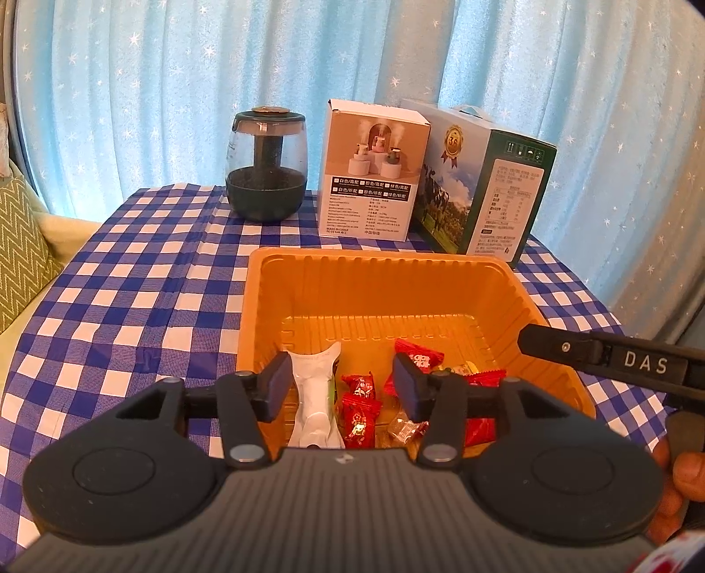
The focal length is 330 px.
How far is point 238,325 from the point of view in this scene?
310 mm

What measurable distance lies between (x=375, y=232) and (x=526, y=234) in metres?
0.231

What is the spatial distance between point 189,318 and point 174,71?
67.0cm

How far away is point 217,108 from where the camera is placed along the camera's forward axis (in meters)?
0.659

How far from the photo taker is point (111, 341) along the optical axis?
0.261 m

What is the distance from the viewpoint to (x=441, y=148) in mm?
432

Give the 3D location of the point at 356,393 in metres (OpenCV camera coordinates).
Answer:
(0.010, 0.090, 0.248)

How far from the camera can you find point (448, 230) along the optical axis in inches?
17.11

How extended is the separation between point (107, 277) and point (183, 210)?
0.199m

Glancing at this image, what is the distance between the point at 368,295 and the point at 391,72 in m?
0.457

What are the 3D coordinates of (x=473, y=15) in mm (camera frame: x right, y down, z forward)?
(282, -574, 501)

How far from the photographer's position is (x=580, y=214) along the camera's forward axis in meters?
0.710

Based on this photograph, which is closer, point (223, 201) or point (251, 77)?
point (223, 201)

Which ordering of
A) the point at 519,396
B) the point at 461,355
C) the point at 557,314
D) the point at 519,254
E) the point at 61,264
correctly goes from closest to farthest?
the point at 519,396 → the point at 461,355 → the point at 557,314 → the point at 519,254 → the point at 61,264

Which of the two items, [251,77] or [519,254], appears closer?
[519,254]

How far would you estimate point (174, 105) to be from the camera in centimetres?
66.0

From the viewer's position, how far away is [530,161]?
360 mm

